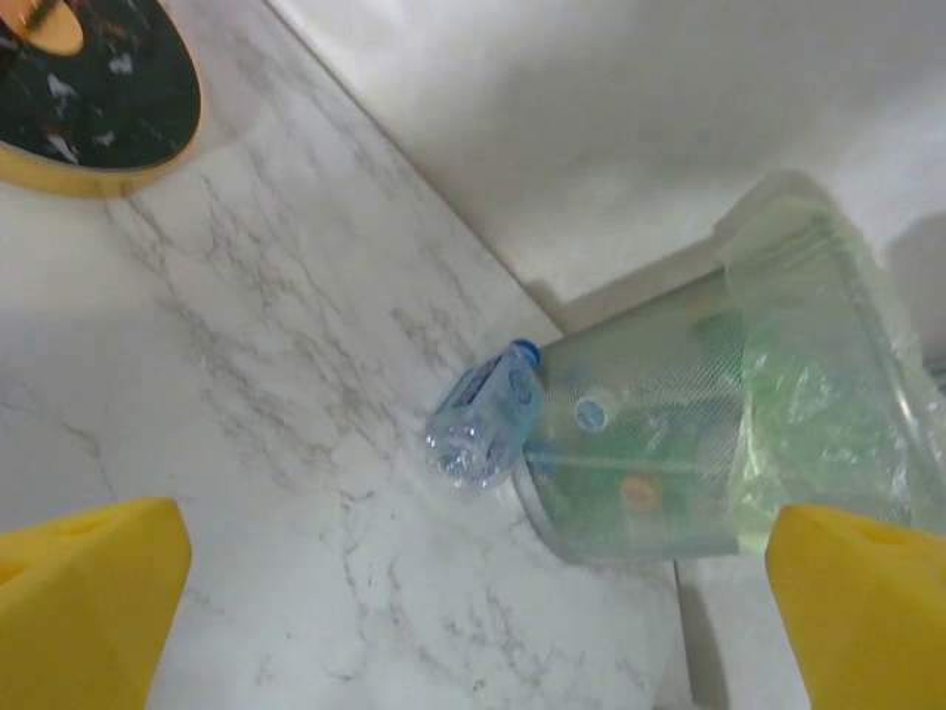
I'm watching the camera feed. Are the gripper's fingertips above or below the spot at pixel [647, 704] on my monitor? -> Above.
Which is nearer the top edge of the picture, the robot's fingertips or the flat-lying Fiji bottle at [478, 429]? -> The flat-lying Fiji bottle at [478, 429].
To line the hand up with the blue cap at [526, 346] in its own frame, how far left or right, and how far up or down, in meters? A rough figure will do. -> Right 0.04 m / down 0.17 m.
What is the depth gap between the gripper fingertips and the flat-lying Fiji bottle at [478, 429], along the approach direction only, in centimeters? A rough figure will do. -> Approx. 24 cm.
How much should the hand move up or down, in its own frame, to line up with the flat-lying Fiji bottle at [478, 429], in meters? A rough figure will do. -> Down 0.16 m.
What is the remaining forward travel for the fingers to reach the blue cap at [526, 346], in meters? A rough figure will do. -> Approx. 0.37 m.
